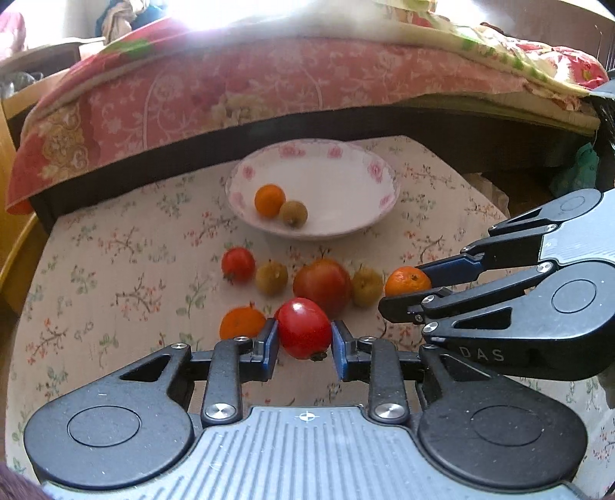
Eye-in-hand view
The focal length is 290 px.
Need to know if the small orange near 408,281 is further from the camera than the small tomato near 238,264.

no

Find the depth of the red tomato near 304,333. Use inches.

about 5.3 in

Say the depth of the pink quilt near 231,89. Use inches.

about 12.5 in

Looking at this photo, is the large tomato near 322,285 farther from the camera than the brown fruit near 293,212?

no

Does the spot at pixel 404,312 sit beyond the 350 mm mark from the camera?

no

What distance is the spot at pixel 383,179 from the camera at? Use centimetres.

about 29.9 cm

